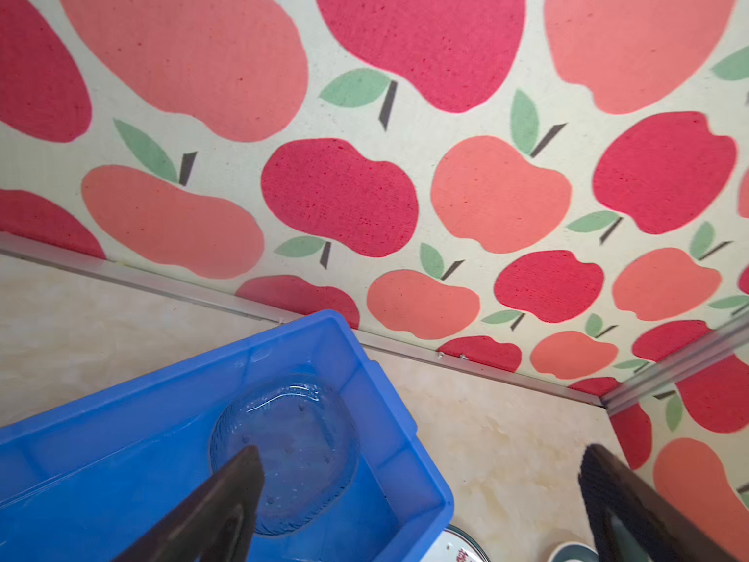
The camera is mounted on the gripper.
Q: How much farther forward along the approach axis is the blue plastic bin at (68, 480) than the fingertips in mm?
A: 111 millimeters
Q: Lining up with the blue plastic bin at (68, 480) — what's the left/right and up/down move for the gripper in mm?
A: 287 millimeters to the left, 176 millimeters down
